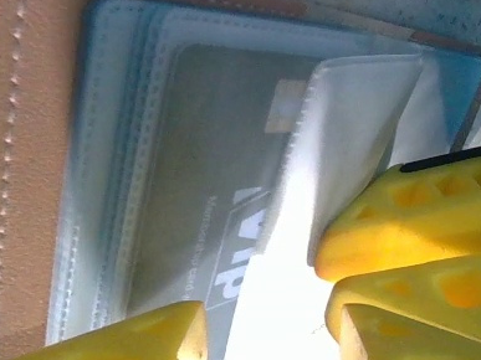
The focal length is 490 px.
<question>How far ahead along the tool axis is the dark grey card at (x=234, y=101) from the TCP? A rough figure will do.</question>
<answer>roughly 0.02 m</answer>
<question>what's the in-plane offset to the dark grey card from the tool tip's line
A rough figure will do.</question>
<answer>left by 0.01 m, then up by 0.04 m</answer>
